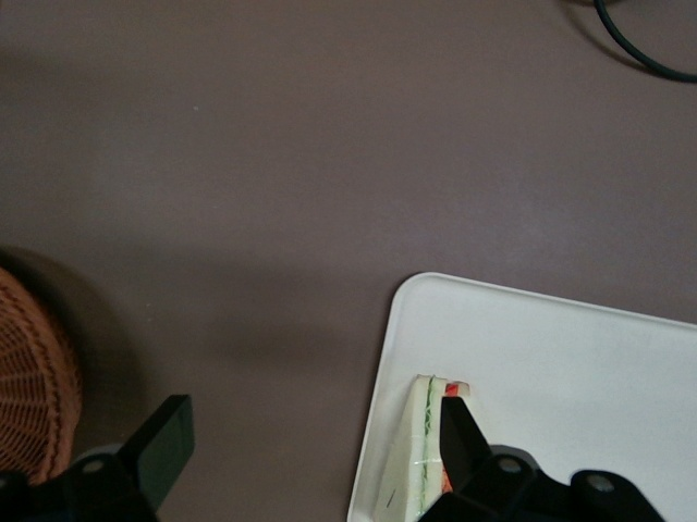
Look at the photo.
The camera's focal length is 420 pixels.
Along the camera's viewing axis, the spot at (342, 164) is 0.374 meters out.
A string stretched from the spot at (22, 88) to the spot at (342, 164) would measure 0.298 meters.
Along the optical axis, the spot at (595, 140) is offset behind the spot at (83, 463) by 0.262 meters.
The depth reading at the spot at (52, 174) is 0.383 meters.
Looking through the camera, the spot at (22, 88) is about 0.380 meters away.
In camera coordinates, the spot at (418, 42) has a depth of 0.366 meters.
